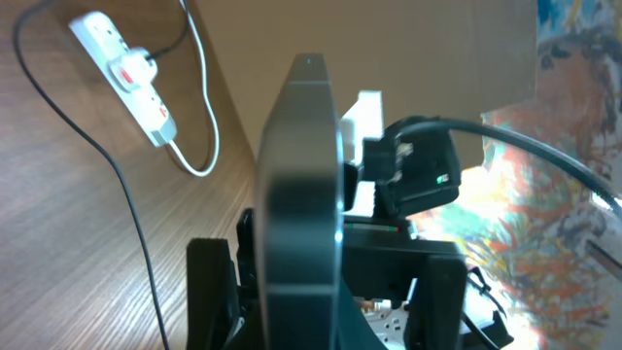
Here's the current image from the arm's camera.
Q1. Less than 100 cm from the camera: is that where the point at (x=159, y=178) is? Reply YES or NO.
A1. YES

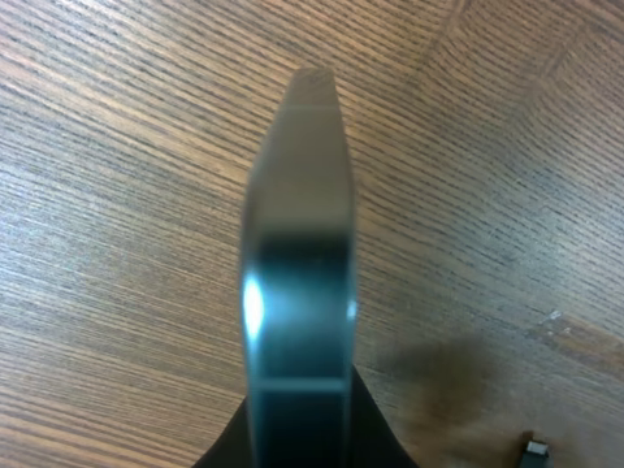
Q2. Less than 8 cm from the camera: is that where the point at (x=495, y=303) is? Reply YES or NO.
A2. NO

